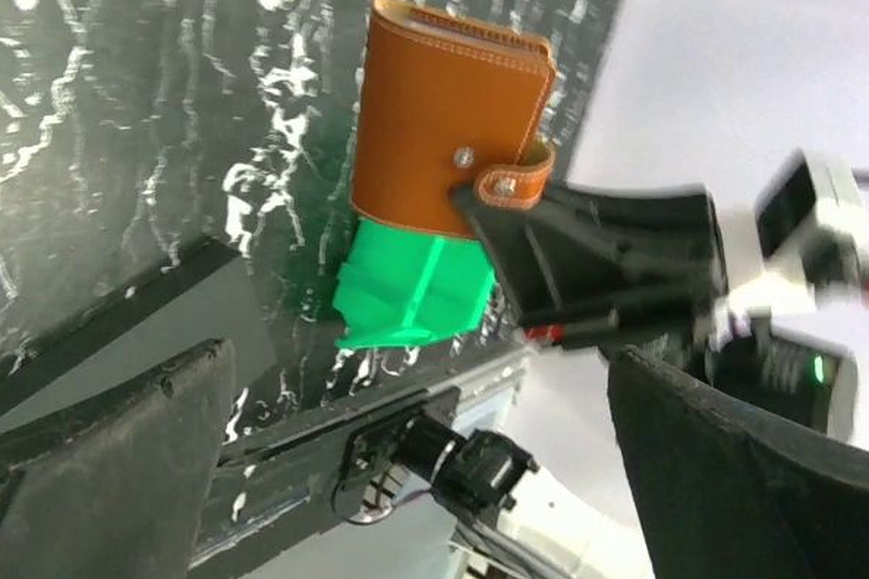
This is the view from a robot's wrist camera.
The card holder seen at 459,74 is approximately 0.08 m in width.
